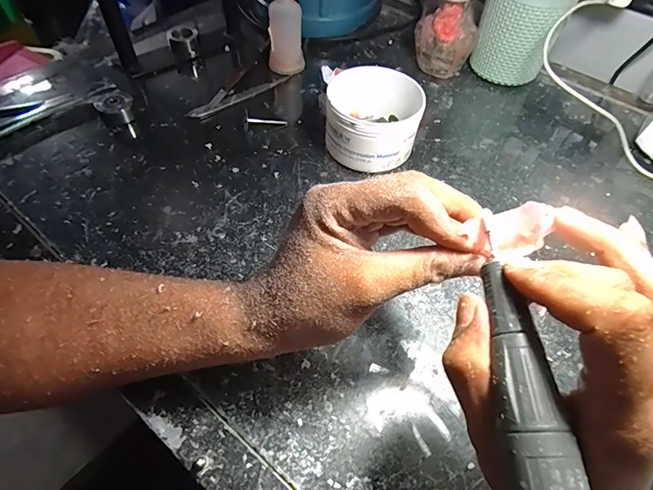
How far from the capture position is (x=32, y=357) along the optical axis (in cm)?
22.1

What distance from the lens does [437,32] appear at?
449 mm

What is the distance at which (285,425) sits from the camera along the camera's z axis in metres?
0.255

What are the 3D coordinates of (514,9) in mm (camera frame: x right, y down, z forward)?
(204, -256, 424)

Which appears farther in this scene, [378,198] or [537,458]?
[378,198]

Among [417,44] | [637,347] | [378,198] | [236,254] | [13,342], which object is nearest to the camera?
[637,347]

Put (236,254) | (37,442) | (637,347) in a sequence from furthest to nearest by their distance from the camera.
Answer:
(37,442)
(236,254)
(637,347)

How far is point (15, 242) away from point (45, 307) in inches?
6.05

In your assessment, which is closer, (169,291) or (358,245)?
(358,245)

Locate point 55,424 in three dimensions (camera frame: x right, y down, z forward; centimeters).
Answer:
(-67.8, 45.0, 101.2)

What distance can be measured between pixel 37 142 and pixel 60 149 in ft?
0.108

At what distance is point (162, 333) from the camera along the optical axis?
0.223 m

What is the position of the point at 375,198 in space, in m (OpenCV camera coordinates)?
(0.023, -0.022, 0.186)

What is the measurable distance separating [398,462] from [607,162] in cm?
38.0

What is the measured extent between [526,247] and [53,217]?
0.371 meters

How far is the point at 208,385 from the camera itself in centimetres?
27.2

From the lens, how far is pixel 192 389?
27.1cm

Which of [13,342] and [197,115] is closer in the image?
[13,342]

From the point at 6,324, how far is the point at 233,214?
0.580 feet

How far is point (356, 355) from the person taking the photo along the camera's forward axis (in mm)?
282

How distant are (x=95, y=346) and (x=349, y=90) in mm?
318

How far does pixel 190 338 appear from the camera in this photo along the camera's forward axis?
222 mm

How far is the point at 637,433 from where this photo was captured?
132 millimetres
